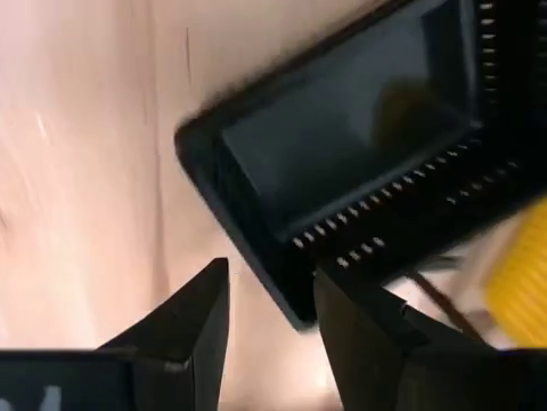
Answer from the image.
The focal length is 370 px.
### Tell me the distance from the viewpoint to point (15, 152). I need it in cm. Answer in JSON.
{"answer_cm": 15.8}

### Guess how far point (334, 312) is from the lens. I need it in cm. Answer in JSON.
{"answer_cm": 9.0}

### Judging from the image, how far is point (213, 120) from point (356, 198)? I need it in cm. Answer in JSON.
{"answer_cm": 9.8}

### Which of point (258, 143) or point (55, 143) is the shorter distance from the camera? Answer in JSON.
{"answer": "point (55, 143)"}

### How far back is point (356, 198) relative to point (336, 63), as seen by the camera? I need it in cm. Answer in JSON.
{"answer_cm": 3.7}

